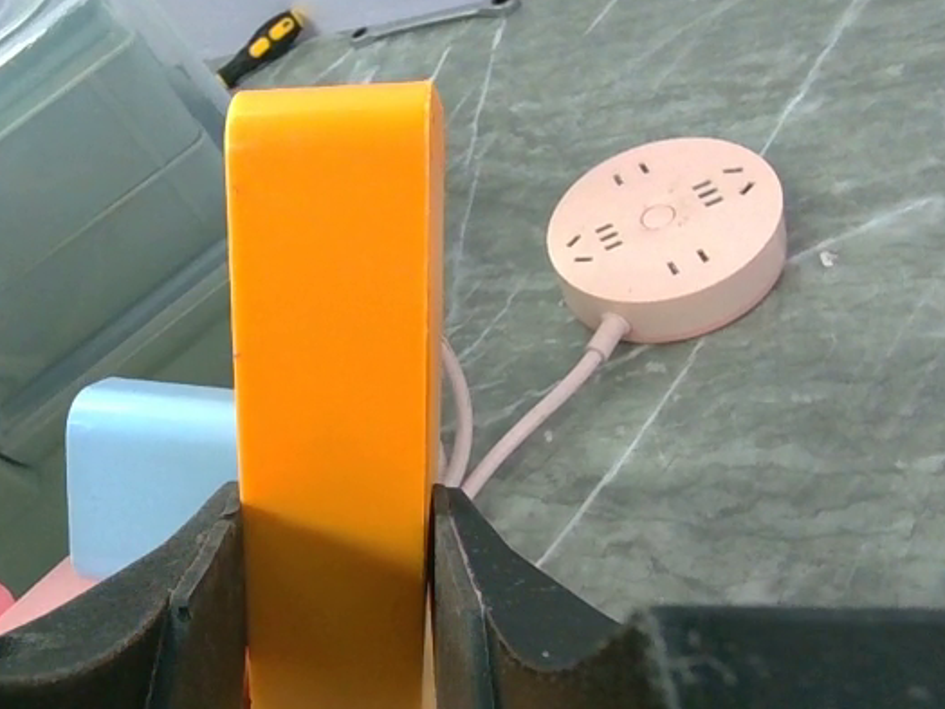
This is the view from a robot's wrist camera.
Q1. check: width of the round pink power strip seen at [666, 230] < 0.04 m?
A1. No

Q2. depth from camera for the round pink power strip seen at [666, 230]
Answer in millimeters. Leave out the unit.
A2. 340

